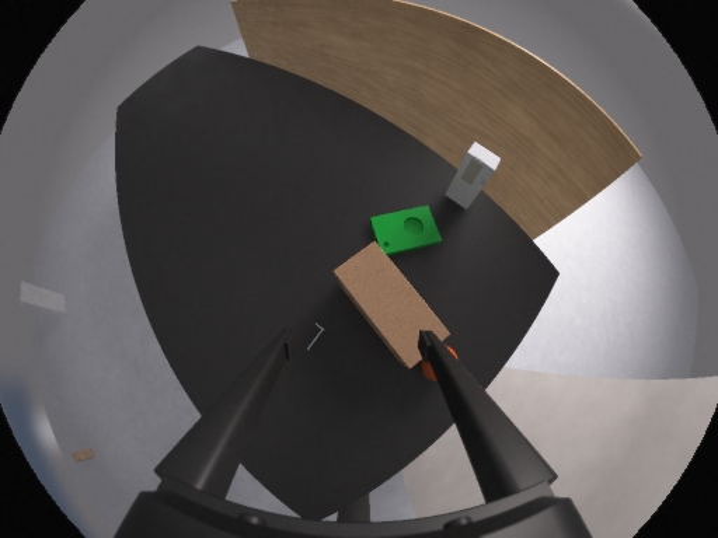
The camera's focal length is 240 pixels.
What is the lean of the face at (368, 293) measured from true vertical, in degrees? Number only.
90
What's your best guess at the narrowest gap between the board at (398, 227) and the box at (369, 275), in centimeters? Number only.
1.0
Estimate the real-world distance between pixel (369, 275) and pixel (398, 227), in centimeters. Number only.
10.0
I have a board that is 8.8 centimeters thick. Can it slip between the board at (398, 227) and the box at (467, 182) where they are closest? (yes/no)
No
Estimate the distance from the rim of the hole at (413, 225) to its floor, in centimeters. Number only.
0.7
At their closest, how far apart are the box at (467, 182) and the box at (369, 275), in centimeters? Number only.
15.1
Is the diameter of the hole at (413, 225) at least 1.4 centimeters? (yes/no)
Yes
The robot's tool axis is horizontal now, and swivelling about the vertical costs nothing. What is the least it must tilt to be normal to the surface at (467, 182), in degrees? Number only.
0
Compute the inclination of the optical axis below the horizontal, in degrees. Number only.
74
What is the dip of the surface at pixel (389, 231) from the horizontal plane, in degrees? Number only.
0
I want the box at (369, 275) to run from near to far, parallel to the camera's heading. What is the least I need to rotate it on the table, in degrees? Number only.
35
